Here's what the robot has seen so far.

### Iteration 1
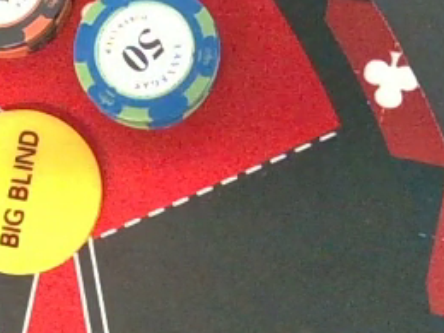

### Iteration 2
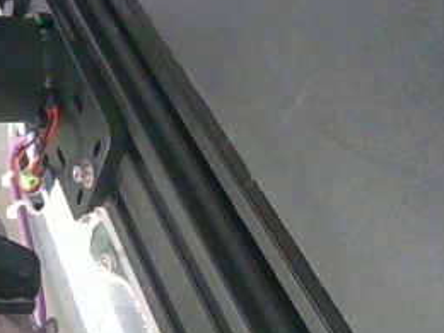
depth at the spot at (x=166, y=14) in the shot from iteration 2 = 30.6 cm

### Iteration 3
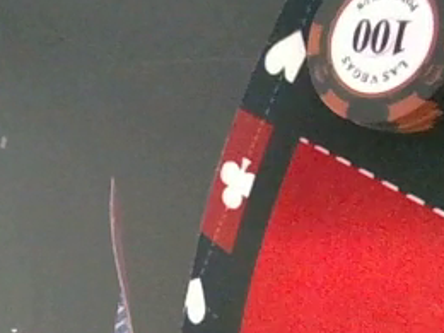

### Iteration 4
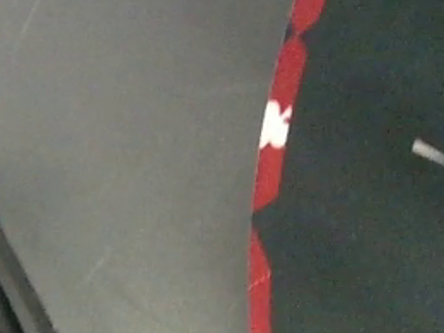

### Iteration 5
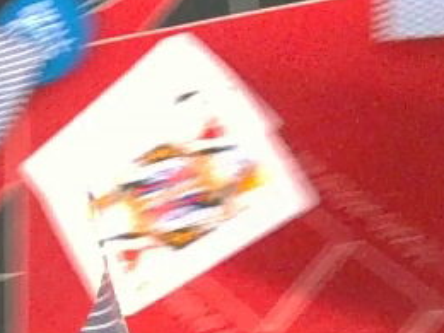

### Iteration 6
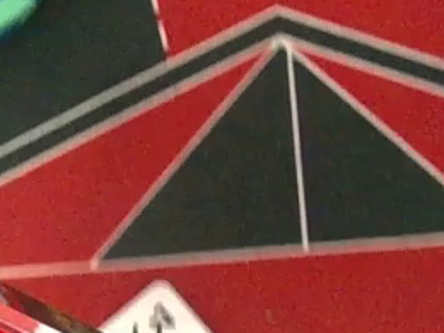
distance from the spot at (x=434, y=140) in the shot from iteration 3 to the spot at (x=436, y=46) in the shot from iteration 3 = 2.6 cm
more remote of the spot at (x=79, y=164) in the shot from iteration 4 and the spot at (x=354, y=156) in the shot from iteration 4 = The spot at (x=79, y=164) in the shot from iteration 4
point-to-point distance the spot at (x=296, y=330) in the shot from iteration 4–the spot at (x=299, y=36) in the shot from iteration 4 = 9.2 cm
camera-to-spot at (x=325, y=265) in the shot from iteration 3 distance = 18.9 cm
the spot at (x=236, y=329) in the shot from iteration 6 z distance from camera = 13.5 cm
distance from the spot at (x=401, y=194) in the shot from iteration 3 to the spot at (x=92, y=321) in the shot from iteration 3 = 14.1 cm
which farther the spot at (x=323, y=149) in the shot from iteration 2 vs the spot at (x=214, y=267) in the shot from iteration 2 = The spot at (x=214, y=267) in the shot from iteration 2
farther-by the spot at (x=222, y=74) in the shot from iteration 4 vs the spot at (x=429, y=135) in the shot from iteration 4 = 5.3 cm
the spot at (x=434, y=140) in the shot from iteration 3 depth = 17.2 cm
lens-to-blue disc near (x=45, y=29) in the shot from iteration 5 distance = 29.6 cm
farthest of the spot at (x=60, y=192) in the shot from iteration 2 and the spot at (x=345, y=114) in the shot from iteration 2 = The spot at (x=60, y=192) in the shot from iteration 2
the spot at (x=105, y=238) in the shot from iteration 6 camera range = 13.2 cm
